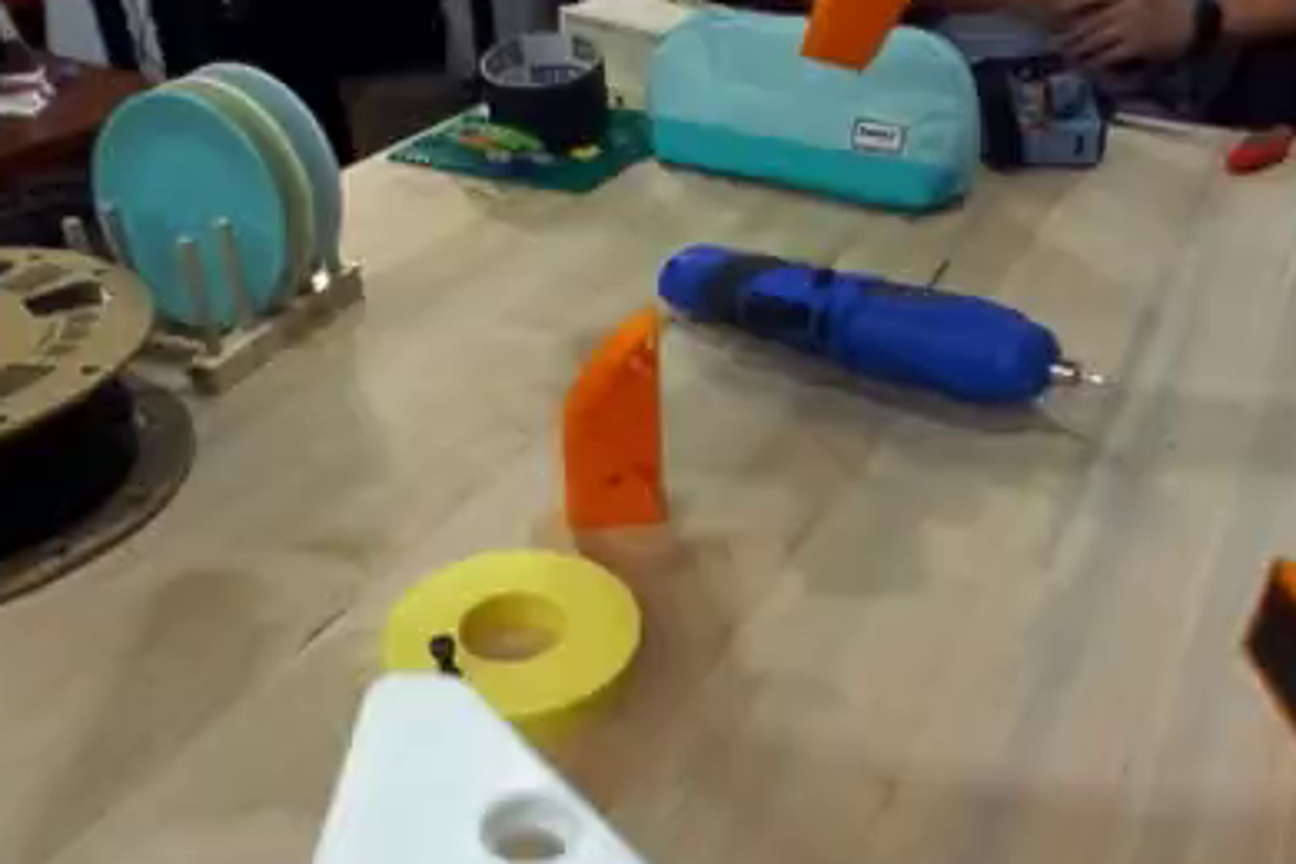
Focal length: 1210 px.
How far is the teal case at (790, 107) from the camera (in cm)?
82.0
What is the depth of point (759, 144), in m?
0.792
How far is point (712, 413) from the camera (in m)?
0.565
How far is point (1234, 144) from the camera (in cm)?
85.9
